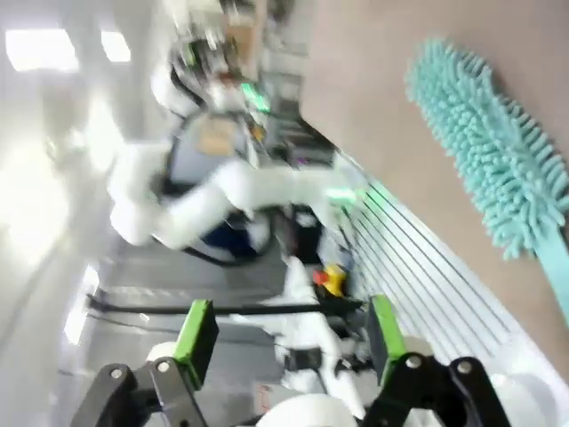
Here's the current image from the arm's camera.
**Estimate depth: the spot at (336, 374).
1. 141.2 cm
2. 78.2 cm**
2

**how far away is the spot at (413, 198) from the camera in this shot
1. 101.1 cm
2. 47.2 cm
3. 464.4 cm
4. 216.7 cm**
2

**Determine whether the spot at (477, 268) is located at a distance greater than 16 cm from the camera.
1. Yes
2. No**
1

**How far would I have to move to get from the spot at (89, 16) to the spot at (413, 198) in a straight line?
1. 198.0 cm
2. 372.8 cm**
2

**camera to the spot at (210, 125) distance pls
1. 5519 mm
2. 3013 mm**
2

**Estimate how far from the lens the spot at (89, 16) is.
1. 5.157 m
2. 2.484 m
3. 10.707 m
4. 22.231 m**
2

